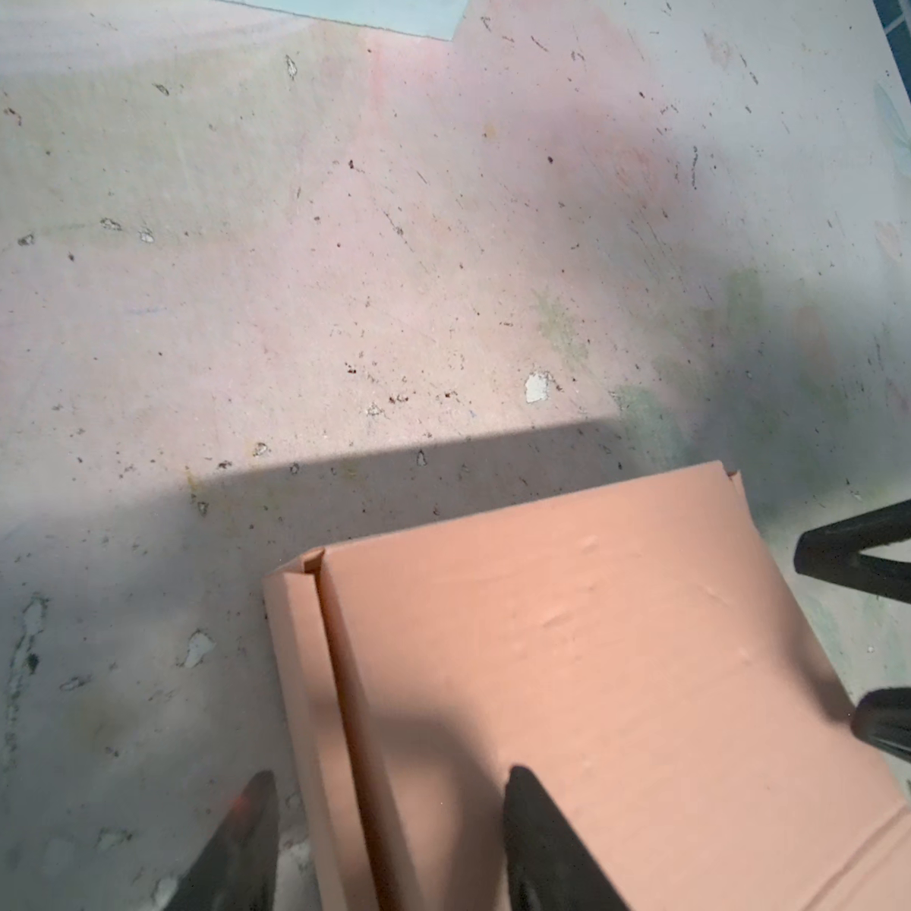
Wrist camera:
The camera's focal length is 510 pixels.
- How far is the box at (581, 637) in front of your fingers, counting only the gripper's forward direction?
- 3.3 centimeters
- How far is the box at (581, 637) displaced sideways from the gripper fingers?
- right by 4.8 centimeters
